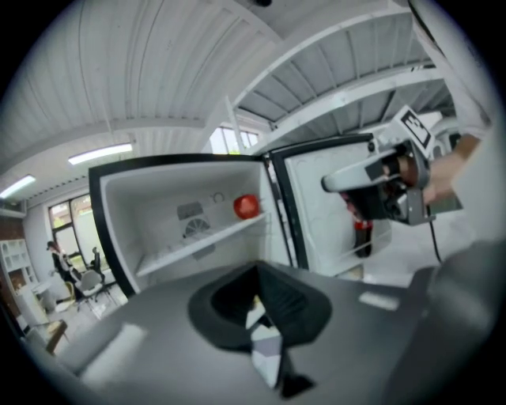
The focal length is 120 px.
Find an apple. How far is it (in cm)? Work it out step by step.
Location: (246, 206)
Edge pixels: (234, 209), (259, 204)
Size in the image = √((259 − 234)² + (209 − 204)²) = 25 px
True size ≈ 7.2 cm
Distance from the camera = focal length × true size / size in the image = 120 × 7.2 / 25 = 34.6 cm
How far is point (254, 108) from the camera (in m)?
0.869
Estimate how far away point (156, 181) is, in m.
0.202
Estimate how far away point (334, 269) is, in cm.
30.4
